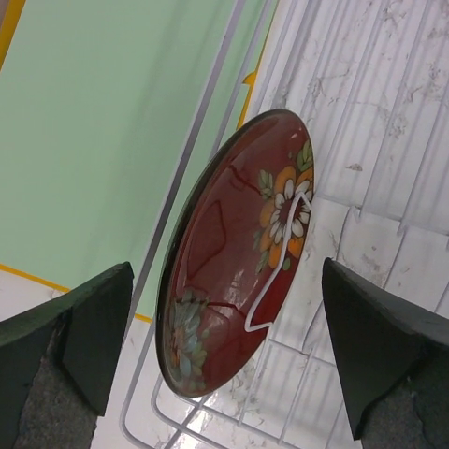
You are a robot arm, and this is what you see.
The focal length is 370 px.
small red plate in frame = true
